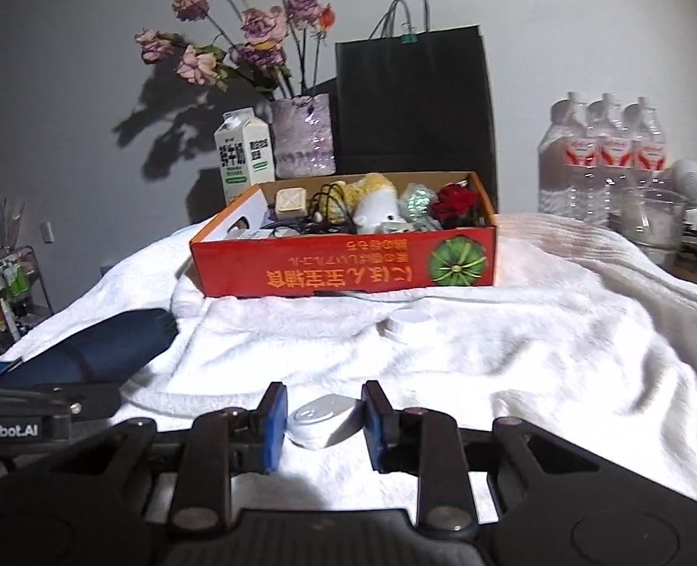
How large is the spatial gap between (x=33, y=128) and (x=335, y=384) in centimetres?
163.3

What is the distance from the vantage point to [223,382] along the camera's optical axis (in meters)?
0.306

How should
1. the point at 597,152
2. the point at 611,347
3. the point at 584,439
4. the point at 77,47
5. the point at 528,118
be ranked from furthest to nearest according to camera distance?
1. the point at 77,47
2. the point at 528,118
3. the point at 597,152
4. the point at 611,347
5. the point at 584,439

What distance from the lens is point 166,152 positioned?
3.292 feet

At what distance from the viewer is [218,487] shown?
0.204 feet

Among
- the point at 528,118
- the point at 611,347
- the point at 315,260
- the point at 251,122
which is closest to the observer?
the point at 611,347

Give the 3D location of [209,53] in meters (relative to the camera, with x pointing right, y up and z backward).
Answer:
(-0.229, 0.390, -0.632)

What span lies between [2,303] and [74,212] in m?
0.551

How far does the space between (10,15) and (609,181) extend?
206.6 cm

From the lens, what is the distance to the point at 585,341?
30.7 cm

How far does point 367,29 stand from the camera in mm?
691

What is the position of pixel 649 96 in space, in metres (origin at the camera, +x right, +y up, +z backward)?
(0.499, 0.307, -0.535)

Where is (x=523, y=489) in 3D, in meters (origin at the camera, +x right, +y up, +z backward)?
(0.030, -0.035, -0.064)

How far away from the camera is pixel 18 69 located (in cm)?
116.0

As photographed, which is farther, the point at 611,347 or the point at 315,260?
the point at 315,260

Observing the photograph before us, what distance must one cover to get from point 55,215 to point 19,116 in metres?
0.461

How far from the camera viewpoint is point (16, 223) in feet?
4.984

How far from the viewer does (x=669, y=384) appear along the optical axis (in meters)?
0.225

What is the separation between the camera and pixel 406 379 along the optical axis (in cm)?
26.1

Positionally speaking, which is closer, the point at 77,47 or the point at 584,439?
the point at 584,439

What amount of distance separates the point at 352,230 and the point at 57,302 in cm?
160.8

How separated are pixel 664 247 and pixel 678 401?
9.63 inches

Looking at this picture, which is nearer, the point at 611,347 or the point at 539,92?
the point at 611,347
